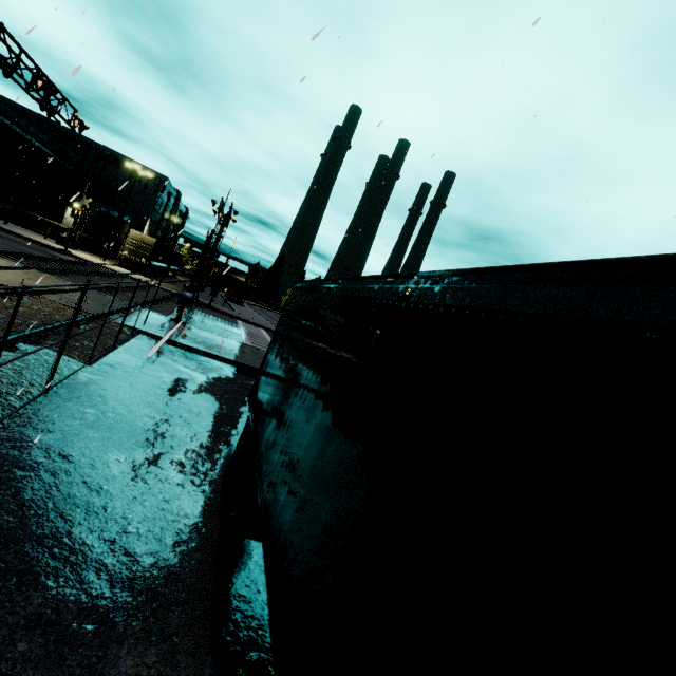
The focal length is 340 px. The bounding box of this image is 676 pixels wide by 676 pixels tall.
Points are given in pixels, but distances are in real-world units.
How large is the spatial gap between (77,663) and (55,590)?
0.73 meters

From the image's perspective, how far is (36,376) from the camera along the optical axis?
6348 millimetres

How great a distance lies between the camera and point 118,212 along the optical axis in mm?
51188

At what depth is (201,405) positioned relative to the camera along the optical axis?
9.30 meters

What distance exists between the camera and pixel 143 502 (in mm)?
4914

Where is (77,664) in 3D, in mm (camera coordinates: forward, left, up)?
(2826, 2177, -2733)

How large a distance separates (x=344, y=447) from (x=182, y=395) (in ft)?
27.0

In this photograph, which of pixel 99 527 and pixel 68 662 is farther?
pixel 99 527

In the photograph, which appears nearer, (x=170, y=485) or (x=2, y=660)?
(x=2, y=660)

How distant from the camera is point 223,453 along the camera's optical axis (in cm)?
721

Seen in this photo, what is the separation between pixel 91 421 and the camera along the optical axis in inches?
229

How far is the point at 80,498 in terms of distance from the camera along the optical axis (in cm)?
434

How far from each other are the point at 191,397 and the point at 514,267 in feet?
31.5

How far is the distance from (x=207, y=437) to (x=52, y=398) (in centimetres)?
292

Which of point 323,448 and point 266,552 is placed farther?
point 266,552

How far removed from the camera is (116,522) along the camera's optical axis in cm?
439

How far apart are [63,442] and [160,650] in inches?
130

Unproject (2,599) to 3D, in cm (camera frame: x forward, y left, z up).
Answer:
(291, 289, -225)

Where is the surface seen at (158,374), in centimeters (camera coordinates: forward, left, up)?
(958, 507, -103)

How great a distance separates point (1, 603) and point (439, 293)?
14.4 ft

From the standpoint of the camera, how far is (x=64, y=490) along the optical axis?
14.0 feet

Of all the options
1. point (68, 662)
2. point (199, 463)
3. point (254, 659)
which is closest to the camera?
point (68, 662)

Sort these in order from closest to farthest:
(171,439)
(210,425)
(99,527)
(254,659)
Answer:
(254,659) → (99,527) → (171,439) → (210,425)
